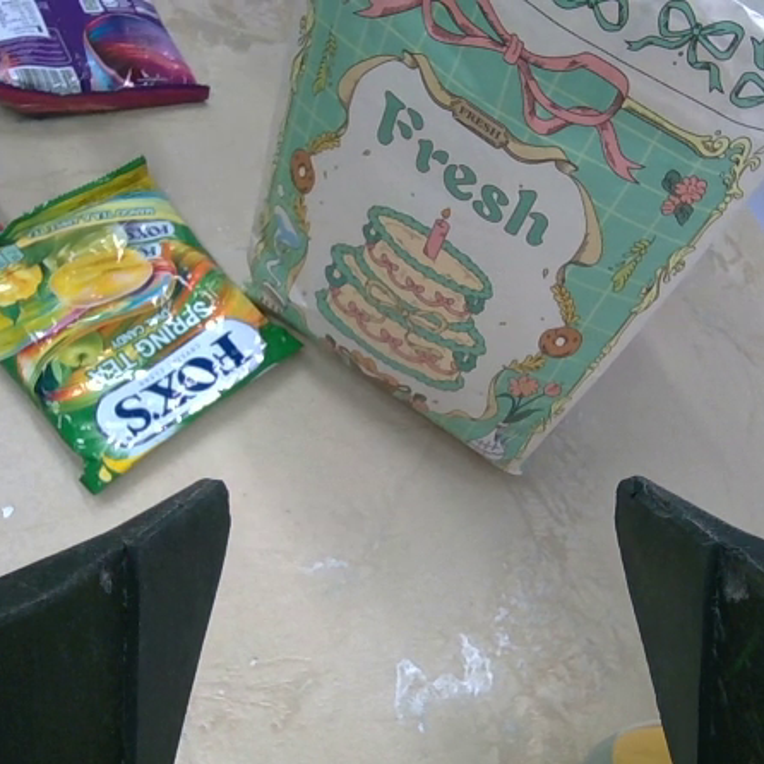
1. From the tips of the fingers, how far is it to the yellow-green fruit candy packet at (100,300)? (in centimeters) Reply in plain English.
About 28.4 cm from the yellow-green fruit candy packet at (100,300).
2. Straight-line distance, gripper fingertips to the mint paper bag at (504,172)? (in centimeters) Reply in plain English.
17.2 cm from the fingertips.
